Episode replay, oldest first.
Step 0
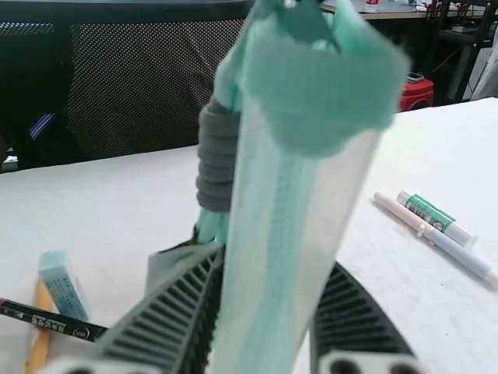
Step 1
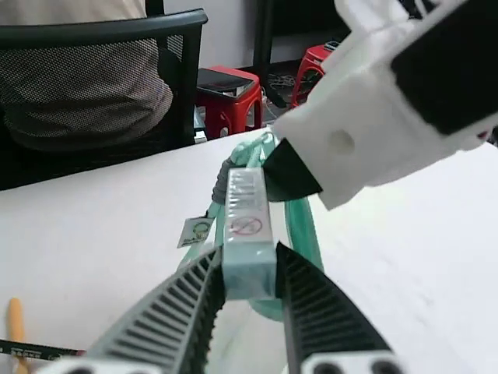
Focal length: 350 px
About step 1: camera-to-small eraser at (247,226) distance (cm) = 13.3
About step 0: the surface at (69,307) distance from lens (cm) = 24.9
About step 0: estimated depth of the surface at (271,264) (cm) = 10.1
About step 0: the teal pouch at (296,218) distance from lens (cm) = 9.4
